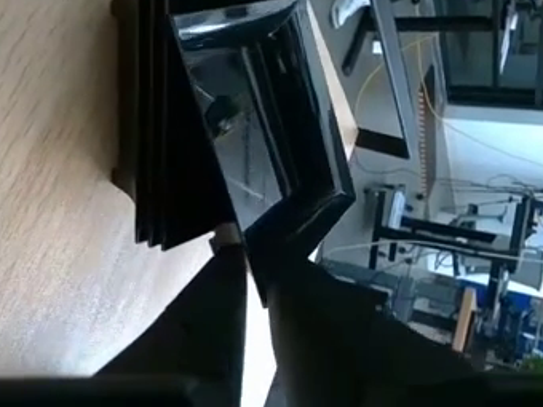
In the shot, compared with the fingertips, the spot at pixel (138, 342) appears lower.
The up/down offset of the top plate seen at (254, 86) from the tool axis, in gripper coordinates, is 29 mm up.
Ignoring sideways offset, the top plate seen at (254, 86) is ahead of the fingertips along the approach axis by 42 mm.
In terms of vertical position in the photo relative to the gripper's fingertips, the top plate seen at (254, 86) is further up.
